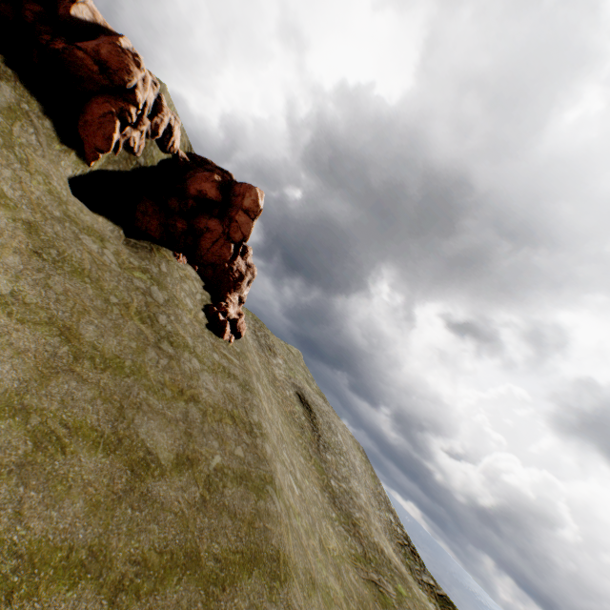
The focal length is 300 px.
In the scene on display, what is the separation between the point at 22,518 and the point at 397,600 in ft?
90.1

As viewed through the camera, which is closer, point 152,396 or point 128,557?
point 128,557

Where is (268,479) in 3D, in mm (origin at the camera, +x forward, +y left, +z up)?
(15156, 1823, -8691)

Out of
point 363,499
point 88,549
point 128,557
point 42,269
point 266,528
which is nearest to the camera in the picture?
point 88,549

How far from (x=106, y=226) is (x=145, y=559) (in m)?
15.8

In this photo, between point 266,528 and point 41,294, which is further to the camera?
point 266,528

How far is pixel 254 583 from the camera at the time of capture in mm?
10914

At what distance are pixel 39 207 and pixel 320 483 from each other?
29933mm

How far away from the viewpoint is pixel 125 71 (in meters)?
16.4

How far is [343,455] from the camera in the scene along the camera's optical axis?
3962cm

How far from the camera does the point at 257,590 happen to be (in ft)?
35.7

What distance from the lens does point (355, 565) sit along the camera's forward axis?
23.8 meters

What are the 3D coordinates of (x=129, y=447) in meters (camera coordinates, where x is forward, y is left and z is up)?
(10.45, 6.02, -4.88)

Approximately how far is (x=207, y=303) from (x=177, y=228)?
18.7ft

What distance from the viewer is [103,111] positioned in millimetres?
16141

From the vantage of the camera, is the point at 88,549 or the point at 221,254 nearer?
the point at 88,549

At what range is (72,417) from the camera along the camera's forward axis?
31.0ft

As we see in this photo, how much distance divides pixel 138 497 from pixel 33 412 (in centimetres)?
403

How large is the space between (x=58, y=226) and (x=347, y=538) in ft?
98.0

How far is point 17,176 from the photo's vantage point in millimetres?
12016

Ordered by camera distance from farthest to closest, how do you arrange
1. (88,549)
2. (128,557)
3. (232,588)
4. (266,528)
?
1. (266,528)
2. (232,588)
3. (128,557)
4. (88,549)

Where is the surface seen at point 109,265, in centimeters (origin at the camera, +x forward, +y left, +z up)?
(1486, 954, 193)

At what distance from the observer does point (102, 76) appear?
16016 millimetres
